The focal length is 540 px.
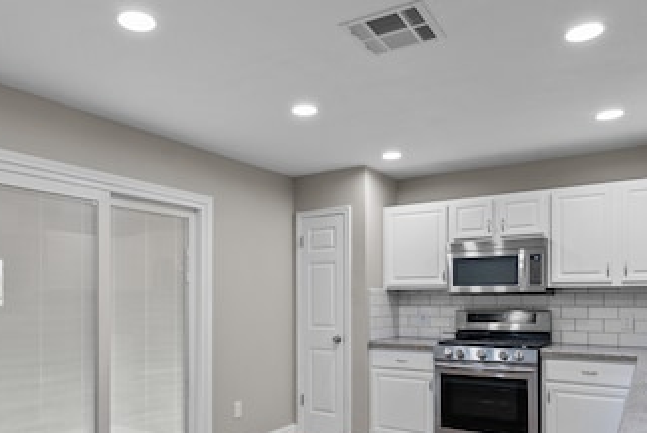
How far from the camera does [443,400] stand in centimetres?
424

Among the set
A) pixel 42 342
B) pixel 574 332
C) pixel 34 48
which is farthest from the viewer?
pixel 574 332

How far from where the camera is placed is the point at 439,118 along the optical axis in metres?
3.65

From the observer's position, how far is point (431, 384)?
4.36 m

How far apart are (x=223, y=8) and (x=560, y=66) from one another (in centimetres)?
173

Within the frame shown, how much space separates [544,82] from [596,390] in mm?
2178

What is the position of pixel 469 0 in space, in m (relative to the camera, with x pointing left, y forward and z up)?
(-0.56, 2.25, 0.84)

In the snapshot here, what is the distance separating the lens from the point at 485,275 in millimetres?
4549

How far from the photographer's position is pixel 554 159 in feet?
15.4

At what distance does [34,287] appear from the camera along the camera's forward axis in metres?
2.97

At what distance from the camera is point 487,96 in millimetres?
3288

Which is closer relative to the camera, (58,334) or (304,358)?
(58,334)

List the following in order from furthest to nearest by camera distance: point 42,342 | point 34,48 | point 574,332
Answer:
1. point 574,332
2. point 42,342
3. point 34,48

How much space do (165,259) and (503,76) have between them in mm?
2558

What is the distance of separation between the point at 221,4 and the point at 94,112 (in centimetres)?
155

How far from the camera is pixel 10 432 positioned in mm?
2785

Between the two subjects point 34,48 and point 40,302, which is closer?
point 34,48

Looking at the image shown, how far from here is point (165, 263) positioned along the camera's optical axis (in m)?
3.93

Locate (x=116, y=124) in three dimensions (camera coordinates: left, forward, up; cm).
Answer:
(139, 354, 60)

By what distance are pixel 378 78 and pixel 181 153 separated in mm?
1736

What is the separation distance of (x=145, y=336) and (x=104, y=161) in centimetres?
125

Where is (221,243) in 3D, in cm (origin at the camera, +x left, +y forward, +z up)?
(84, 431, -23)

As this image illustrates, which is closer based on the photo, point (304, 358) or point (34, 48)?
point (34, 48)
